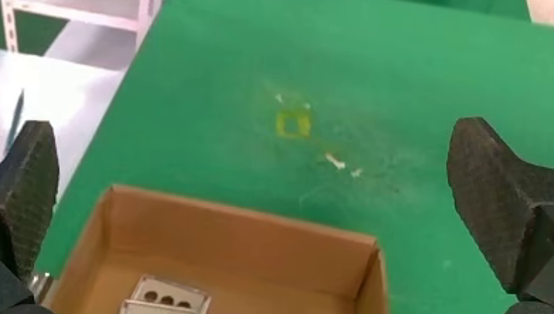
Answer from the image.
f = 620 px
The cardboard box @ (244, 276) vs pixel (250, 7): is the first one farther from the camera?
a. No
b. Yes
a
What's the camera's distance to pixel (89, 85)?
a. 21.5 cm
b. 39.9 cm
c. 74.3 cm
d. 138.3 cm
c
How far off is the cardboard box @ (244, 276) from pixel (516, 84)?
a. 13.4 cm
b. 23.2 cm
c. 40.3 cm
c
